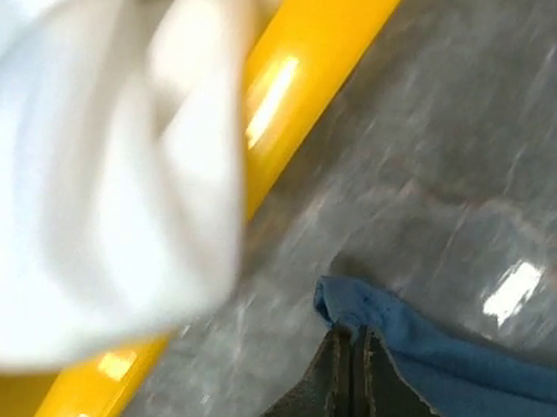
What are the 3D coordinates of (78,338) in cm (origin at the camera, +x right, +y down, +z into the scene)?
(-2.6, 1.7, 7.9)

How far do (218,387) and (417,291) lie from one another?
6.4 centimetres

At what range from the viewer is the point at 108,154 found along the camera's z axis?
0.08m

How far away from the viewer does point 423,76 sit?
5.35 inches

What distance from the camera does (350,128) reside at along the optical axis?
14.2cm

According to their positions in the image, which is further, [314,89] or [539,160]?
[539,160]

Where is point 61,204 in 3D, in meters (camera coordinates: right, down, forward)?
(-0.027, 0.000, 0.079)

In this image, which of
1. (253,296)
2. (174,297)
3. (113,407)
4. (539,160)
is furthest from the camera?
(253,296)

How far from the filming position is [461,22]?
13.1 cm

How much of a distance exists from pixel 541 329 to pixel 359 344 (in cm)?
5.2

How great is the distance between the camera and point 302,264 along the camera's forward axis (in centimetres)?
15.4

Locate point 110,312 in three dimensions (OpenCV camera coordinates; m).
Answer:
(-0.021, 0.013, 0.077)

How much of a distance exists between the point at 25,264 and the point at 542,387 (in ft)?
0.42

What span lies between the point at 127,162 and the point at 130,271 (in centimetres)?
1.5

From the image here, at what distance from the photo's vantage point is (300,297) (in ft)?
0.51

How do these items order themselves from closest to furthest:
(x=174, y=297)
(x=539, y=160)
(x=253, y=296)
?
(x=174, y=297) → (x=539, y=160) → (x=253, y=296)

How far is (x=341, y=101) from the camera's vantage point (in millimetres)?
141

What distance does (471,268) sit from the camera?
144 millimetres

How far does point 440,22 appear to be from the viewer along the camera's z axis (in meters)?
0.13

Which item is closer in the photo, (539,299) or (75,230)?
(75,230)

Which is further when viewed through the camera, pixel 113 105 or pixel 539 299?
pixel 539 299

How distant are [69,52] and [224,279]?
0.04 meters
